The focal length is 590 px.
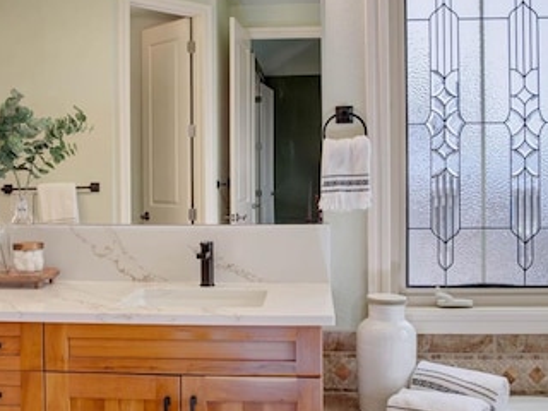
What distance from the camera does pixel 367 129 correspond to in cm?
214

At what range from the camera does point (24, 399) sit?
171cm

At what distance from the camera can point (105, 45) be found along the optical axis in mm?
2172

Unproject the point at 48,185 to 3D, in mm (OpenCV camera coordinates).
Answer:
(-844, -76, 2206)

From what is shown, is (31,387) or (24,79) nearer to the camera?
(31,387)

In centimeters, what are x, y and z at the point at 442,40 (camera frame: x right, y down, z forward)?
(63, -62, 221)

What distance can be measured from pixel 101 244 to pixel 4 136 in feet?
1.73

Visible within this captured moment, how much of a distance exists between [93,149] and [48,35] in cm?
47

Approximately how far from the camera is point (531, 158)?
2212mm

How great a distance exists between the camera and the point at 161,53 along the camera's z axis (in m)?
2.15

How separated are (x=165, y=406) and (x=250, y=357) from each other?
0.28 metres

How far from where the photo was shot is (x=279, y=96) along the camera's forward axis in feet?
7.00

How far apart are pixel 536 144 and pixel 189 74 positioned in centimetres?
132

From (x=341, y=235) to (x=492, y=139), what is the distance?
2.21ft

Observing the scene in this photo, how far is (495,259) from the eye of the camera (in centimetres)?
224

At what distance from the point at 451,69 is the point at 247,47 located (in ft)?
2.53

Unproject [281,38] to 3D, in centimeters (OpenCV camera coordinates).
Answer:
(3, -61, 213)

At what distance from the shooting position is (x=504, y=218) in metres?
2.23

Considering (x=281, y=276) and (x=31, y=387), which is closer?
(x=31, y=387)

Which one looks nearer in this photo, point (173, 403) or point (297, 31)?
point (173, 403)

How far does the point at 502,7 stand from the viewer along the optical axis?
2.19 m
